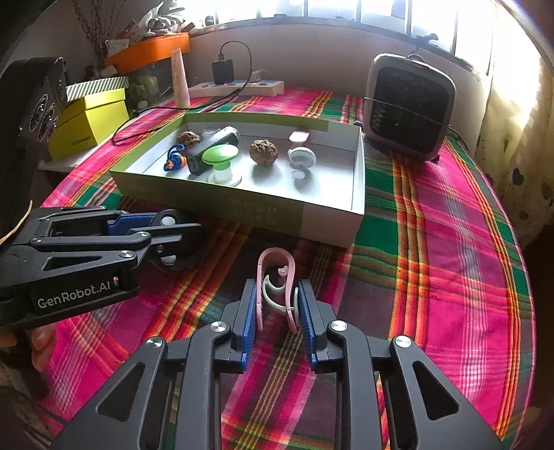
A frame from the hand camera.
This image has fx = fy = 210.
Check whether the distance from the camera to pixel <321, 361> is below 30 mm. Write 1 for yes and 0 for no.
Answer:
0
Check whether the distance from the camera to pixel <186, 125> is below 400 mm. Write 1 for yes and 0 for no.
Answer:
1
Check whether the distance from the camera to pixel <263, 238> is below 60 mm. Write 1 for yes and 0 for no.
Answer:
0
